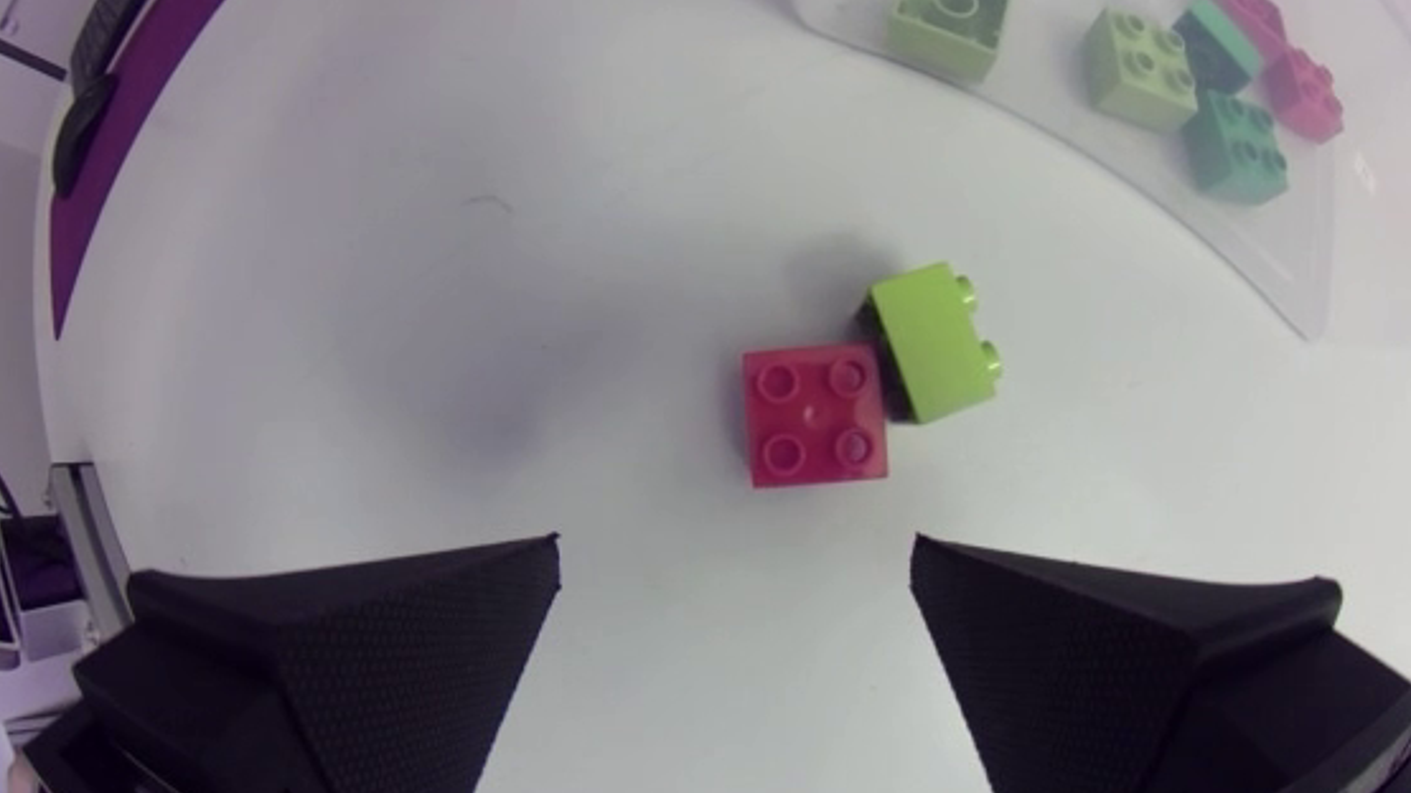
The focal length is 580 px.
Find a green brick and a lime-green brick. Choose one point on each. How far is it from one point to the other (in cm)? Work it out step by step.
Green brick: pixel (949, 13), depth ≈ 12.4 cm
Lime-green brick: pixel (949, 367), depth ≈ 11.7 cm
Gap in the image plane ≈ 9.9 cm
Depth gap = 12.4 − 11.7 = 0.7 cm
Straight-line distance = √(gap in the image plane² + depth gap²) = √(9.9² + 0.7²) = 9.9 cm
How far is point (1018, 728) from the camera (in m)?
0.065
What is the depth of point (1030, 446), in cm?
14.4
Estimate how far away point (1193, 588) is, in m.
0.051
